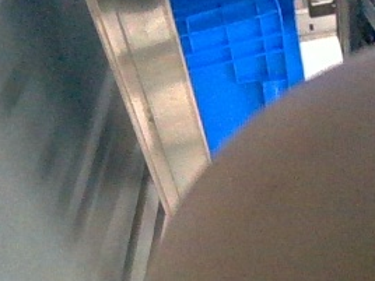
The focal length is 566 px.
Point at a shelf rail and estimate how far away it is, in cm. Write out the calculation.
Position in the image: (128, 24)
Edges: (103, 42), (173, 17)
Size in the image = √((173 - 103)² + (42 - 17)²) = 74 px
Actual size ≈ 9.8 cm
Depth = focal length · actual size / size in the image = 566 · 9.8 / 74 = 75.0 cm
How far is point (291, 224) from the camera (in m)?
0.07
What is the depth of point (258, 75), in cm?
88.6
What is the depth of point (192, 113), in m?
0.85
